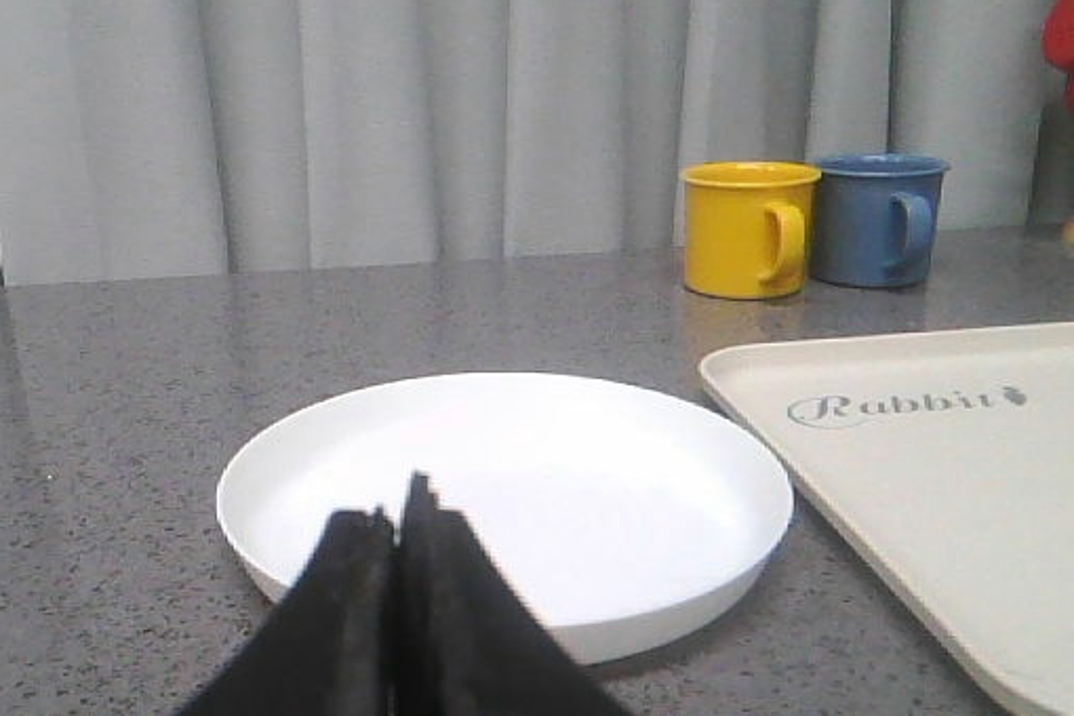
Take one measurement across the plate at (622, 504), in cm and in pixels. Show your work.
Actual size: about 17.9 cm
Edge pixels: (240, 449), (764, 556)
Apparent size = sqrt((764 - 240)^2 + (556 - 449)^2) = 535 px
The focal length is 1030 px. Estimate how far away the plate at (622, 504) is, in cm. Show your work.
Distance = focal length * actual size / apparent size = 1030 * 17.9 / 535 = 34.5 cm
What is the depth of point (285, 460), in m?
0.384
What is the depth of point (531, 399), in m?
0.434
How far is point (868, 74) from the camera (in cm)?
70.9
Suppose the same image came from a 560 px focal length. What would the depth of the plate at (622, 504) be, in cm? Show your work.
Distance = focal length * actual size / apparent size = 560 * 17.9 / 535 = 18.7 cm
